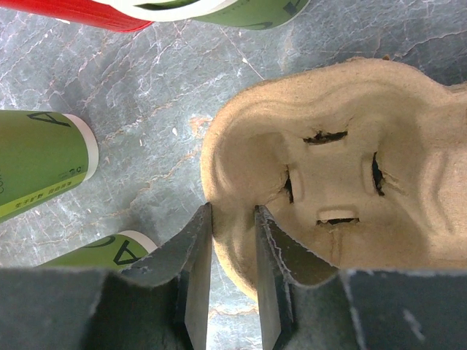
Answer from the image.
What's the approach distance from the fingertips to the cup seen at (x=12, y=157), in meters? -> 0.049
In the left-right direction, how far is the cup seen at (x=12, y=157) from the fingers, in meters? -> 0.137 to the left
